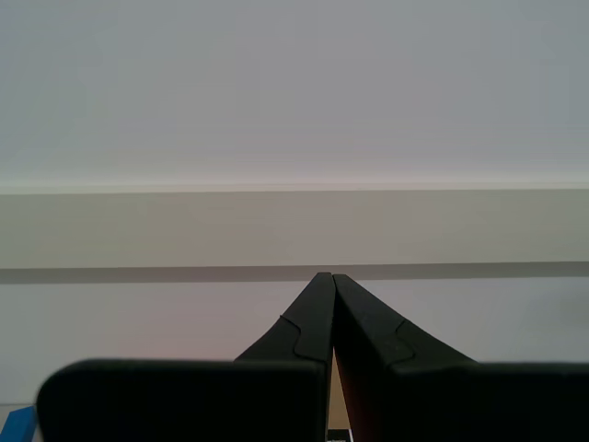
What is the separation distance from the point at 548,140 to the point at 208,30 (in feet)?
1.19

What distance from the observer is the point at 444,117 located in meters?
0.37

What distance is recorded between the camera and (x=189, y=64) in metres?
0.35

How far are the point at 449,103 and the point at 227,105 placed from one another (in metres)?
0.22

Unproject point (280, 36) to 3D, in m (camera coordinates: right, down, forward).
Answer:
(-0.013, -0.176, 0.345)

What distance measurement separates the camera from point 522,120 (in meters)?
0.37

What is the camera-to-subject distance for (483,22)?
0.33 meters

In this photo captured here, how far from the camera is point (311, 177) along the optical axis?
399mm

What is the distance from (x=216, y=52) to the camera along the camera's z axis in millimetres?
349

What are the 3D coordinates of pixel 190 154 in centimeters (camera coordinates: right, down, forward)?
(-11.2, -7.2, 39.3)

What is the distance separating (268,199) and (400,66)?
0.19 meters

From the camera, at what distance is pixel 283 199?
38.8cm

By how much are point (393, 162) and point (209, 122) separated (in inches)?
7.85

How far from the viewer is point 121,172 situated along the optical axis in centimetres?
40.4

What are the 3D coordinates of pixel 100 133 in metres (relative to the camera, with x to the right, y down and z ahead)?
(-0.204, -0.092, 0.382)

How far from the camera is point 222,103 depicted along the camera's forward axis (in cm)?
37.0

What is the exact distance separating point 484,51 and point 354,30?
0.406 feet

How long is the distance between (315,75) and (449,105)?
138 mm
